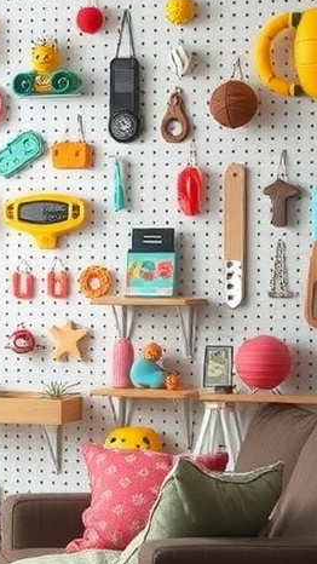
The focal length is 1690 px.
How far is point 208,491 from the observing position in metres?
4.13

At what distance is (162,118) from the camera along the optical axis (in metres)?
5.96

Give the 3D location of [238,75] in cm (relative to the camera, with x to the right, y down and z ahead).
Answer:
(28, -72, 590)

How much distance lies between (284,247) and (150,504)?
4.53ft

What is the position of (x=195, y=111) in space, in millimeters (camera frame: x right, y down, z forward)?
(129, -596, 5931)

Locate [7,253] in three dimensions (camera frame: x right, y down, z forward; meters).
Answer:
(-0.55, -0.10, 6.14)

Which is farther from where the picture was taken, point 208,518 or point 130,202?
point 130,202

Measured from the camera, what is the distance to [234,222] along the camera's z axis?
5.85 meters

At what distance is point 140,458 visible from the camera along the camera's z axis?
4814mm

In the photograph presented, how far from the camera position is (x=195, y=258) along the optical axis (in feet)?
19.4

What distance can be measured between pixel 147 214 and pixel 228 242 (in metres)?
0.32

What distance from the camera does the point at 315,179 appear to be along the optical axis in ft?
19.0

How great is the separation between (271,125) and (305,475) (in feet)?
5.82

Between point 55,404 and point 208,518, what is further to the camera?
point 55,404

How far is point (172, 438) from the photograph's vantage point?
5.94 metres

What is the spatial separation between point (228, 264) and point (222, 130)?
47 centimetres

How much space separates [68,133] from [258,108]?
0.70m

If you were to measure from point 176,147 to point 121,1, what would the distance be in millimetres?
566

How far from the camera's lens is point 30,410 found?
19.1ft

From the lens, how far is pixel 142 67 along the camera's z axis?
598cm
